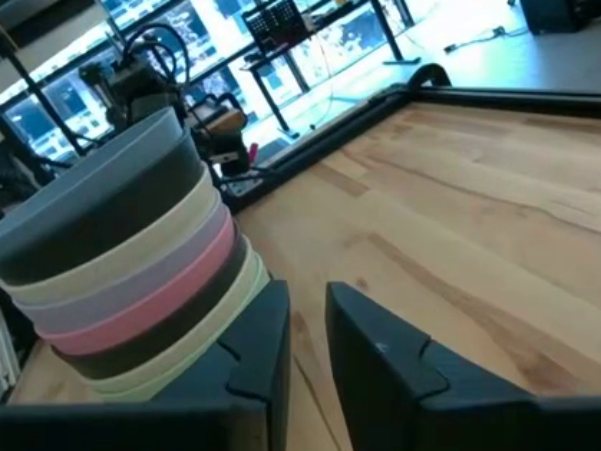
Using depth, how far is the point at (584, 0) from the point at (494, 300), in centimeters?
375.6
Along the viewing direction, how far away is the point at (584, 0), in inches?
127.5
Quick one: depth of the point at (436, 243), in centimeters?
41.9
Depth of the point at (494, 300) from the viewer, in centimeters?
33.0
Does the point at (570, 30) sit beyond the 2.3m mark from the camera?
yes
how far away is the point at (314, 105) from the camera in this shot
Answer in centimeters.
462.9
